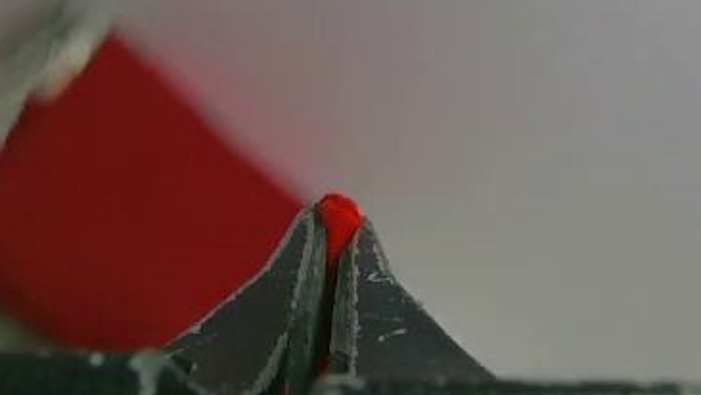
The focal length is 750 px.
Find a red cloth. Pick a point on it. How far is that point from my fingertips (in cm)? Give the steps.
Where the fingertips would meet: at (340, 230), depth ≈ 14.9 cm
Red cloth: at (115, 221), depth ≈ 49.6 cm
Forward = object depth - fingertip depth = 49.6 - 14.9 = 34.7 cm
Right of the fingertips ≈ -16.3 cm
Down from the fingertips ≈ 3.6 cm
Straight-line distance = √(forward² + right² + down²) = √(34.7² + (-16.3)² + 3.6²) = 38.5 cm
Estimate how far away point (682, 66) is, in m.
0.53
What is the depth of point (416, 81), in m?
0.61
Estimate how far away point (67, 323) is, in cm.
46.5
